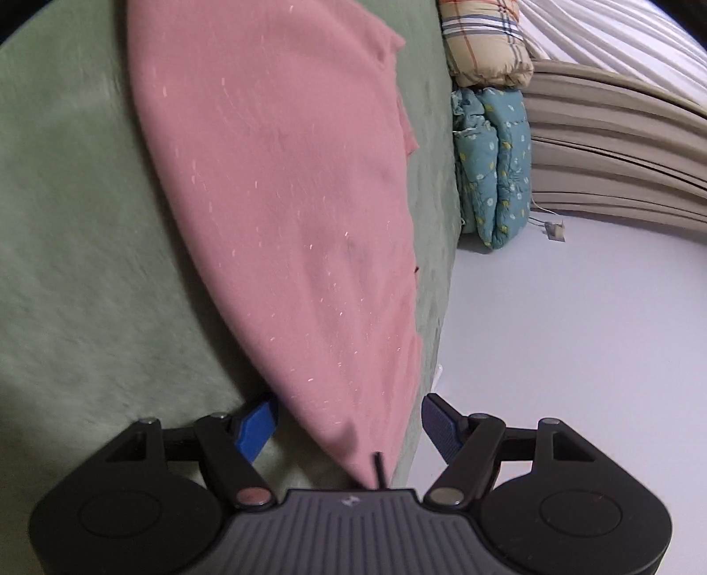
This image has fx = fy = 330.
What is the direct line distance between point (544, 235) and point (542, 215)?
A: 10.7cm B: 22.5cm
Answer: B
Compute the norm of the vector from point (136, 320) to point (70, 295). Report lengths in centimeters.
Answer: 2.8cm.
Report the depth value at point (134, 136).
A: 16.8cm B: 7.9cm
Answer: B
